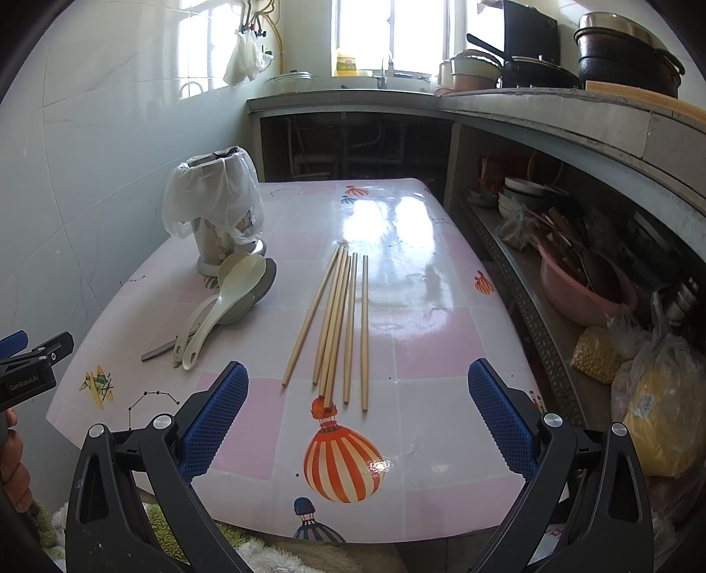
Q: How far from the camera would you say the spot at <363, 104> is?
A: Its depth is about 1.061m.
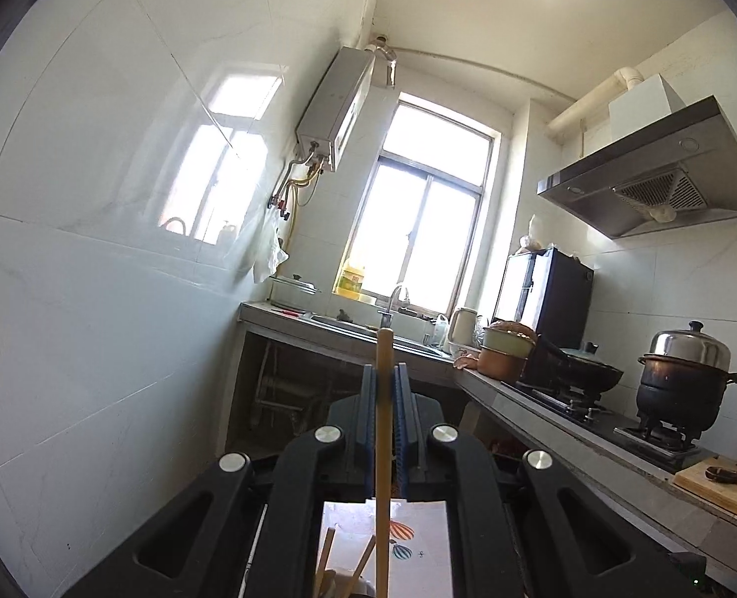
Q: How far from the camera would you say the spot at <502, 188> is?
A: Its depth is about 1.850m.
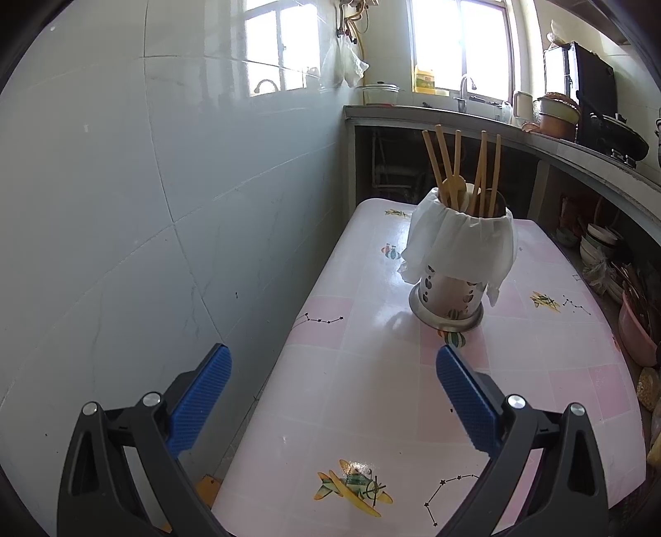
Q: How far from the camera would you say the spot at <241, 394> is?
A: Its depth is about 0.650m.
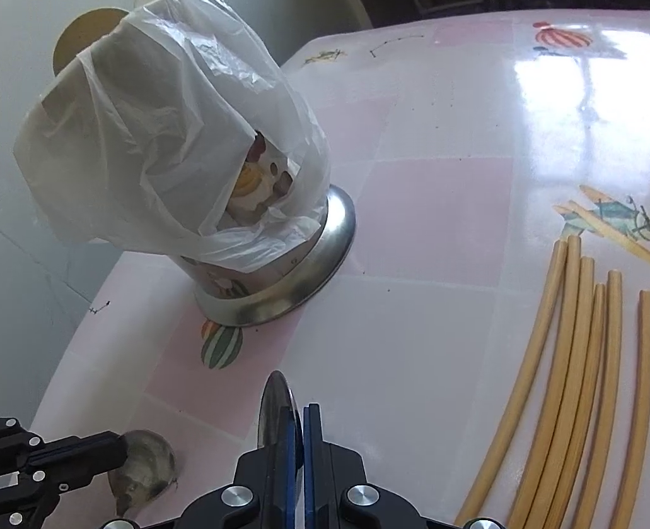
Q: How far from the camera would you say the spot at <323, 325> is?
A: Its depth is about 0.196m.
